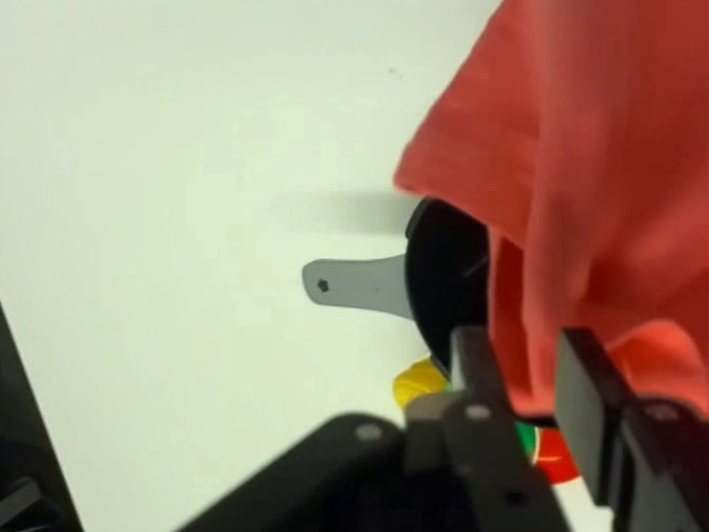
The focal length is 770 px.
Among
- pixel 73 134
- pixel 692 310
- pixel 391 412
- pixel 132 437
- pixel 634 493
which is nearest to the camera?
pixel 634 493

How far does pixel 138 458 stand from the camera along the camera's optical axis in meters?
0.715

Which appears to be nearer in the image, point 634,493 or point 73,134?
point 634,493

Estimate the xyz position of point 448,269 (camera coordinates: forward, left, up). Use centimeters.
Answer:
(33.7, -4.1, -0.2)

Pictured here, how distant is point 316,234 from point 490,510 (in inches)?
15.14

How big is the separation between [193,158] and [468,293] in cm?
24.4

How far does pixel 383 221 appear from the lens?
0.438 meters

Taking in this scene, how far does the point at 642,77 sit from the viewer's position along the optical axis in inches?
8.09

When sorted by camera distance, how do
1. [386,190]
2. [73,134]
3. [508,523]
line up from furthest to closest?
[73,134], [386,190], [508,523]

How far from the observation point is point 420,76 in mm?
390

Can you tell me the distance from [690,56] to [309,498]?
17.0cm

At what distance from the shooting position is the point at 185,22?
469 mm

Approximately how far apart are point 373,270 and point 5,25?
1.243 ft

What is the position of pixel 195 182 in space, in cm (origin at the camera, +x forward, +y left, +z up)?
(51.9, 10.6, 5.6)

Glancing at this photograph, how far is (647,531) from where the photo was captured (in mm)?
113

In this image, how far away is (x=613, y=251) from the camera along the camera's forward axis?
0.656 ft

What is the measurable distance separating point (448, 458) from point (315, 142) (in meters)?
0.348

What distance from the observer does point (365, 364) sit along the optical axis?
1.609 ft

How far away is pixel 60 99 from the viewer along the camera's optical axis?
0.571 m

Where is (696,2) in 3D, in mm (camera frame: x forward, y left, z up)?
(211, -94, 72)

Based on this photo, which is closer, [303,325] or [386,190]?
[386,190]

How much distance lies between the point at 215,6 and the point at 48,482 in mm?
2616

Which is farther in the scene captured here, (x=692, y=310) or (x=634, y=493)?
(x=692, y=310)
